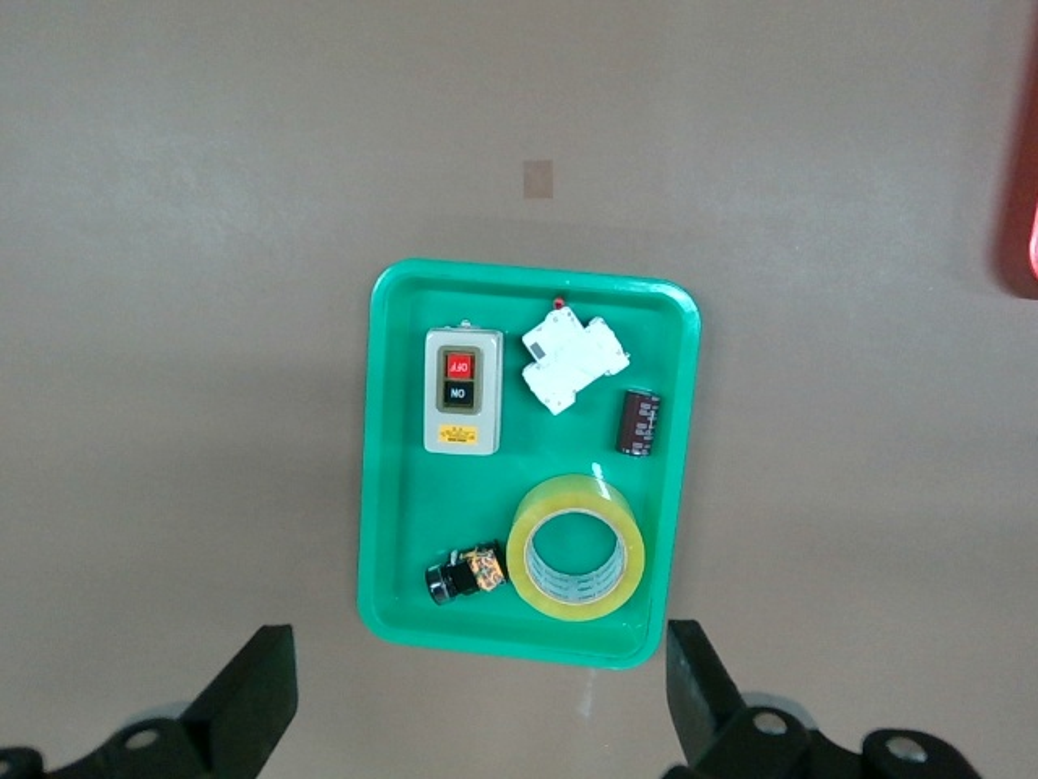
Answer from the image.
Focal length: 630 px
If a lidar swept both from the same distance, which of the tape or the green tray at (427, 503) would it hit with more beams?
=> the green tray
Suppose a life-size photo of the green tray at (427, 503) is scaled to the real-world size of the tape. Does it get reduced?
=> yes
